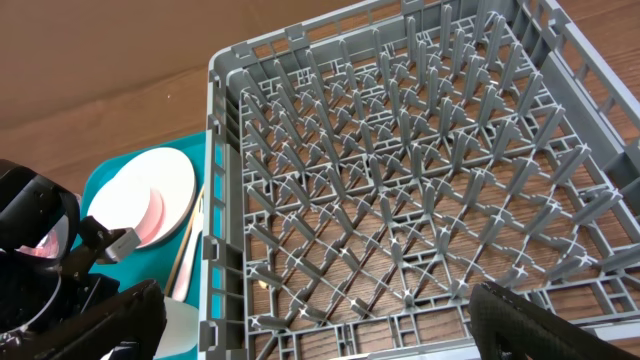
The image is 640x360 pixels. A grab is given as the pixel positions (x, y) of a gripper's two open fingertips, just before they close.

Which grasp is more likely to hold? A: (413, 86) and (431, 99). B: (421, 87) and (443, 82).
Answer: B

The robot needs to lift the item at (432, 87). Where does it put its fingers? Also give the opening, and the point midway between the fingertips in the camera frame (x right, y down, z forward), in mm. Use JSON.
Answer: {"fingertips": [[420, 88], [444, 86]], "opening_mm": 33, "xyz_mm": [168, -132, 472]}

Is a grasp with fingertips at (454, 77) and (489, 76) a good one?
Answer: Yes

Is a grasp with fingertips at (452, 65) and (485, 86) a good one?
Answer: Yes

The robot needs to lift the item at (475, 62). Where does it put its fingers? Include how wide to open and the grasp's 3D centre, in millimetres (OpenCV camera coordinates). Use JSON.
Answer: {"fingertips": [[457, 75], [484, 78]], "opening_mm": 35, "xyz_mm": [219, -144, 460]}

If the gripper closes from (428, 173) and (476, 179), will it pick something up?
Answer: No

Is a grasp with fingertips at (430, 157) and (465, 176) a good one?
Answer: No

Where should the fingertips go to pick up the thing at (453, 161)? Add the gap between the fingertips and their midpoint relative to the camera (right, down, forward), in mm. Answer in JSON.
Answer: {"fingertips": [[435, 144], [482, 151]], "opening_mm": 56, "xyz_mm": [183, -39, 419]}

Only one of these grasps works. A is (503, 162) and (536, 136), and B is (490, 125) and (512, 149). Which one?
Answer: B

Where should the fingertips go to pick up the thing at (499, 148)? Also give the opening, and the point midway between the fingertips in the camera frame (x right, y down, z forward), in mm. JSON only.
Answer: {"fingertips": [[486, 120], [517, 154]], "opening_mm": 57, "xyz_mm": [224, -50, 390]}

